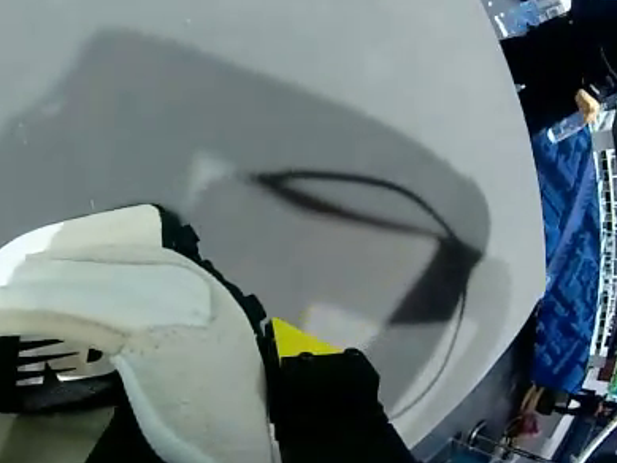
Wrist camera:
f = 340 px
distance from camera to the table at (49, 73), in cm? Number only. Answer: 16.8
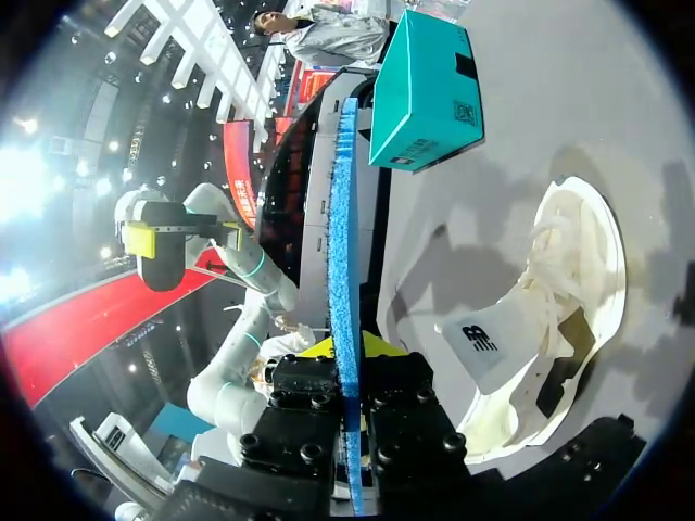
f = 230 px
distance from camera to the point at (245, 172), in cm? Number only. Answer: 444.2
